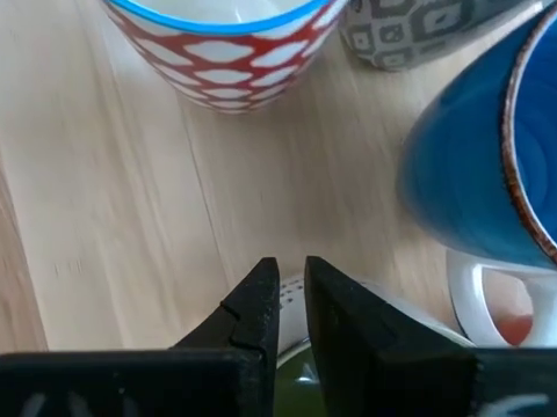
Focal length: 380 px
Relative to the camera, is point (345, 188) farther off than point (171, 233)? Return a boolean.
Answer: False
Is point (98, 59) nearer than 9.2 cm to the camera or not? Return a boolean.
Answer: False
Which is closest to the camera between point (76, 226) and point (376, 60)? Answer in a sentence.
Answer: Pretty sure it's point (376, 60).
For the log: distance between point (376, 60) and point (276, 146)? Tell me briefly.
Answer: Best guess: 6.4 cm.
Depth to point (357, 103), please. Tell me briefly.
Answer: Around 19.5 cm.
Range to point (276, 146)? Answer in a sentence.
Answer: It's roughly 19.1 cm from the lens.
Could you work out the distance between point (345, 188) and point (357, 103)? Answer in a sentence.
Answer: My estimate is 4.4 cm.
